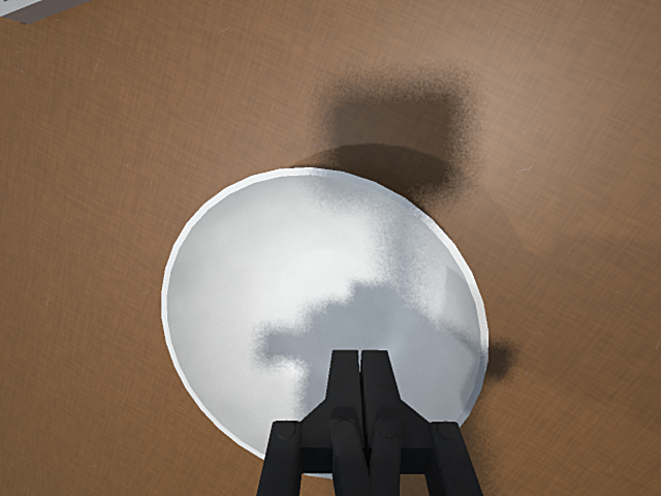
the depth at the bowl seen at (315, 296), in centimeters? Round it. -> 23 cm.
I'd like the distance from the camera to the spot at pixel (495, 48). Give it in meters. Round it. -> 0.18 m.
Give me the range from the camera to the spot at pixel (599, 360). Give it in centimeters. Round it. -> 21 cm.
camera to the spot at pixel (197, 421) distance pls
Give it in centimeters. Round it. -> 28 cm.
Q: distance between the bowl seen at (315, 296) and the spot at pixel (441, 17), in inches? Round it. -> 6 in.
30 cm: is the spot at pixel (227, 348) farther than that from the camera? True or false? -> False.
